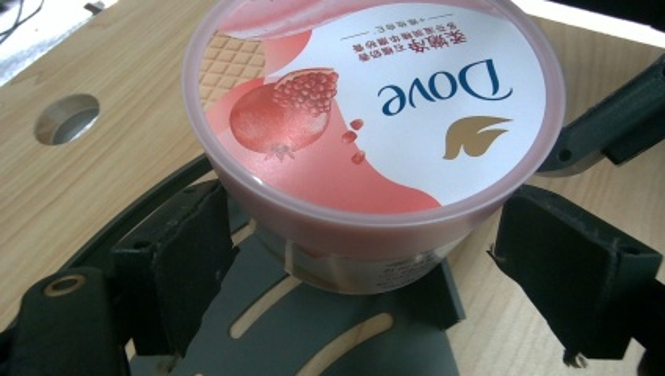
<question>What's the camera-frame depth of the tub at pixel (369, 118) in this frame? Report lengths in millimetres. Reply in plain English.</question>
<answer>I'd estimate 71 mm.</answer>
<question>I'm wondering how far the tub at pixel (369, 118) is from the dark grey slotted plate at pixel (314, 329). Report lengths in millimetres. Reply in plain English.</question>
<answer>Looks like 128 mm.</answer>
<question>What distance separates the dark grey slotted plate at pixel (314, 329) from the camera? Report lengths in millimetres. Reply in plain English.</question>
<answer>Roughly 166 mm.</answer>
